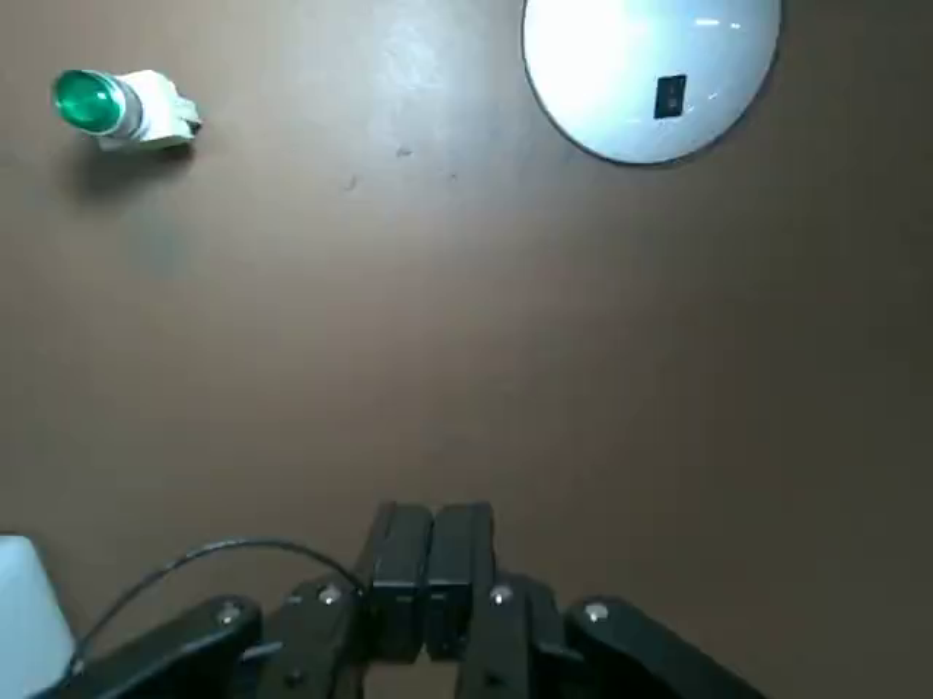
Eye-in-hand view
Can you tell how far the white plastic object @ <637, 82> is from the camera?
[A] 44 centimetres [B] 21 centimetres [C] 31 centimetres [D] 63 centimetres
[C] 31 centimetres
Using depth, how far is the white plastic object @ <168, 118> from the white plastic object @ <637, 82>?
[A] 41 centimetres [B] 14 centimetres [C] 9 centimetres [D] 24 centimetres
[D] 24 centimetres
